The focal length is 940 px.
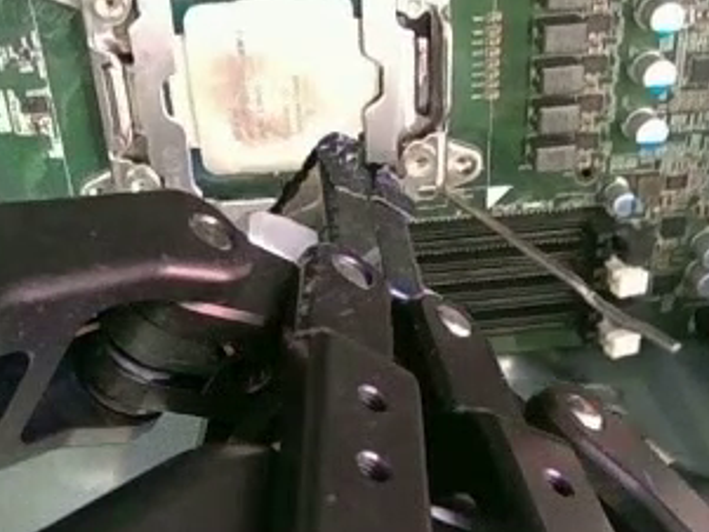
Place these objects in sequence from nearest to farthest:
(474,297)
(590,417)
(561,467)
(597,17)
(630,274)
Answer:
(561,467), (590,417), (597,17), (630,274), (474,297)

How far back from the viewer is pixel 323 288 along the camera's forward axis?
115 mm

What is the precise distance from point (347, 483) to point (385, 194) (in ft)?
0.272

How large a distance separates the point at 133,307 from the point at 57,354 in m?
0.012

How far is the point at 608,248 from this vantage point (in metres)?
0.245

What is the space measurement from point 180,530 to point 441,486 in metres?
0.038

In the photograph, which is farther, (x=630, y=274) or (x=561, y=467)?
(x=630, y=274)

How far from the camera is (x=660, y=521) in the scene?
0.106 m

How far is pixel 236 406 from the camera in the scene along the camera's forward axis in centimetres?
11.1

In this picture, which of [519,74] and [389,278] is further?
[519,74]

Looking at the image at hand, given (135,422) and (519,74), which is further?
(519,74)

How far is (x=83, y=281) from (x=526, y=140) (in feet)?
0.550

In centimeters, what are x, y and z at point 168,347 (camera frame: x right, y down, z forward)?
(-2.1, 0.9, 10.6)

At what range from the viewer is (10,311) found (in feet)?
0.272

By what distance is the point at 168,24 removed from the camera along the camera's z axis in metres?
0.207

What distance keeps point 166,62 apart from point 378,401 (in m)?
0.140

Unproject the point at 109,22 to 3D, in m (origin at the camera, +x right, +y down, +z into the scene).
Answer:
(-0.055, -0.055, 0.207)

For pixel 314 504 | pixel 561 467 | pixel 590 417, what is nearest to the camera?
pixel 314 504

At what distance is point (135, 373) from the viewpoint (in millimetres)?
105

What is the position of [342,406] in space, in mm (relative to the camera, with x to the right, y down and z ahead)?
(-1, 13, 88)

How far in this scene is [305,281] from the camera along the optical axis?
116 mm

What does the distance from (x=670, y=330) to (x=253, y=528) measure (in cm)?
22.4

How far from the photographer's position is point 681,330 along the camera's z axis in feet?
0.915
